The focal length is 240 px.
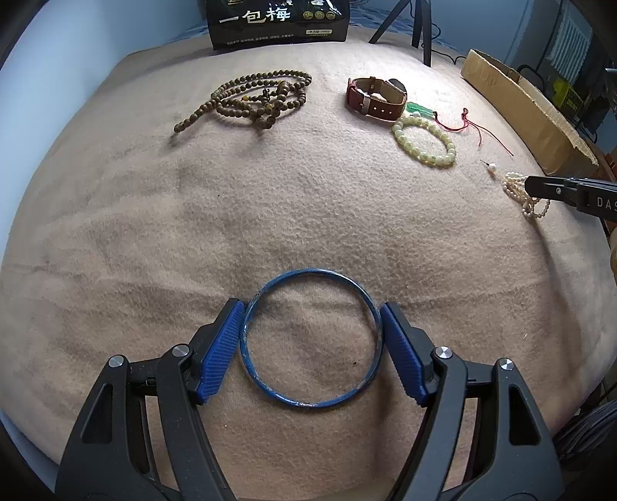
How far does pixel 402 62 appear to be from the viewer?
0.896 ft

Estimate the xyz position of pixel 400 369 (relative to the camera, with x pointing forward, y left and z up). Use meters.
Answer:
(0.082, -0.037, -0.051)

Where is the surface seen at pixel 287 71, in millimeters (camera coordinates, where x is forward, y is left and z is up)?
(215, 24, 193)

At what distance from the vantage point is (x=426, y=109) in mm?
195

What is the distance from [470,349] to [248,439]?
0.127m

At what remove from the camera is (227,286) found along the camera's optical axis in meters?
0.117

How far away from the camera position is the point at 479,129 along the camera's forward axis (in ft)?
0.642

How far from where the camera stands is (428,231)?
0.438ft

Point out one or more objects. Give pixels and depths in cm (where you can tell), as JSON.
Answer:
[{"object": "blue bangle", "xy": [312, 339]}, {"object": "tan blanket", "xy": [270, 216], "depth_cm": 13.5}]

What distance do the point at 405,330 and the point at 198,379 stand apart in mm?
80

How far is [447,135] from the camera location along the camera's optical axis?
17.4cm

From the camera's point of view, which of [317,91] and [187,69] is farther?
[187,69]

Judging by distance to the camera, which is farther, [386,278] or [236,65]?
[236,65]

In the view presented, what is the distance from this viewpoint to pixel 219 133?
0.549 feet

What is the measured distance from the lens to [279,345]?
0.346 ft

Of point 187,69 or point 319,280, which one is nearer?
point 319,280

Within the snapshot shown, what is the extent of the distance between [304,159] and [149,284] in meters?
0.126

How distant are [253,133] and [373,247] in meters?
0.124
